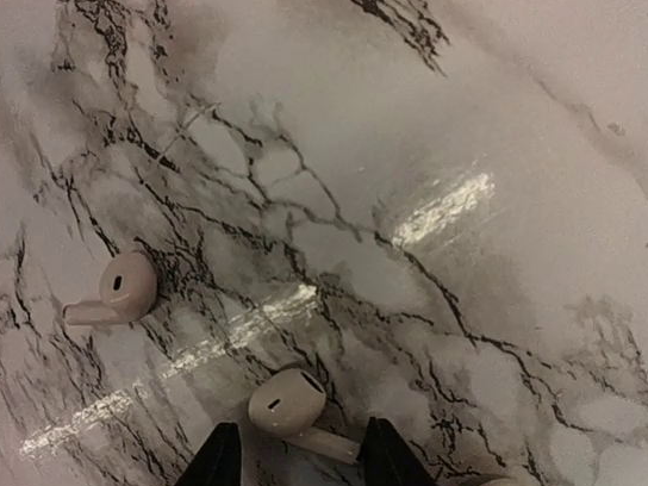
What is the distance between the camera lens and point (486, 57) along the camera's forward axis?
97mm

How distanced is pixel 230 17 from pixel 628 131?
119 mm

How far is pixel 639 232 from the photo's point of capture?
0.303 ft

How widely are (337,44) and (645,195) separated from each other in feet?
0.317

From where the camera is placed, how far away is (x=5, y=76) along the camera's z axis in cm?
10.9

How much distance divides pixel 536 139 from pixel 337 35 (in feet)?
0.195

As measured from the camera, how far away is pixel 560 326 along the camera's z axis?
94mm

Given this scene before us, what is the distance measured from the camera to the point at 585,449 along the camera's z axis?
0.092 m

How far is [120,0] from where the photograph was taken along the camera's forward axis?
106 millimetres

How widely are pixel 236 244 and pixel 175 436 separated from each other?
57 millimetres

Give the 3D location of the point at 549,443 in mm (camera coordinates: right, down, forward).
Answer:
(63, 56, 93)

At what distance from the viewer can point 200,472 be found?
69 mm

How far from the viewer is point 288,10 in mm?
101

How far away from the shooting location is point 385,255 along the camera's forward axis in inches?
3.86

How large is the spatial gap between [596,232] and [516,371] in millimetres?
42

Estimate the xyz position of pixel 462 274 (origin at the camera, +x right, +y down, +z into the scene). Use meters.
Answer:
(0.034, 0.008, 0.096)

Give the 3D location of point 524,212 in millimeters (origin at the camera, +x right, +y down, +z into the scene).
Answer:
(51, -7, 95)

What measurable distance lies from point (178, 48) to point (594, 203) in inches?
4.86
